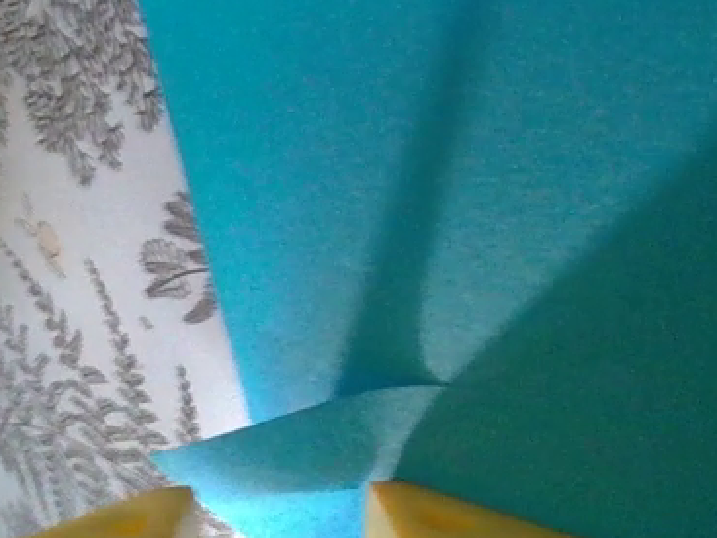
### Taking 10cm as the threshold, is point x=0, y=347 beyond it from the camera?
yes

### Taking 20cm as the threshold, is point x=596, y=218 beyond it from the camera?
no

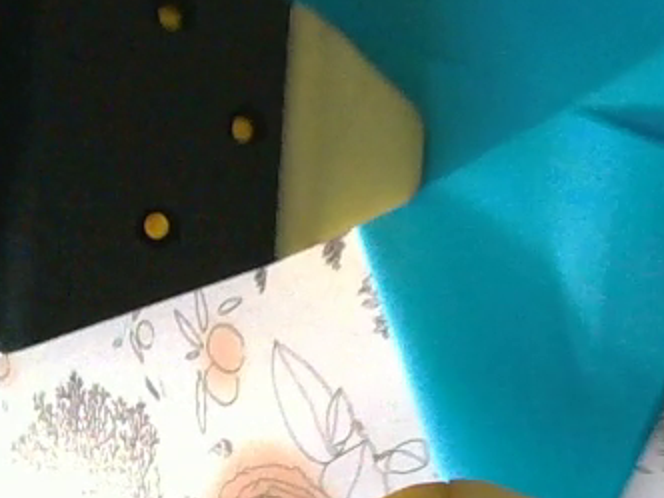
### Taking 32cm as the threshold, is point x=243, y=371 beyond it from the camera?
no

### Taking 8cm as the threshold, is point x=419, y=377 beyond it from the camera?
yes

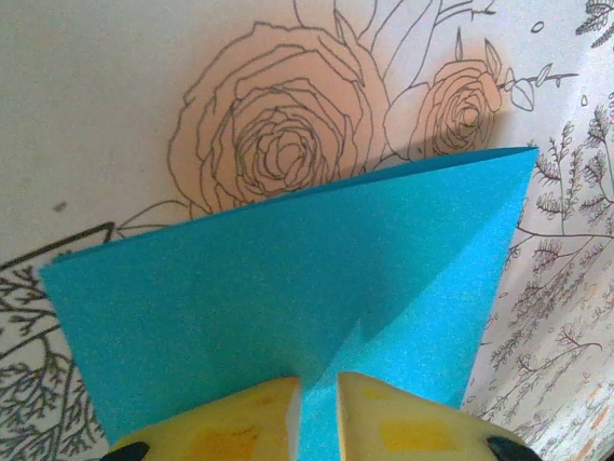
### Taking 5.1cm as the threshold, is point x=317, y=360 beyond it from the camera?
yes

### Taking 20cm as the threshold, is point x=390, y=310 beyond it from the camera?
no

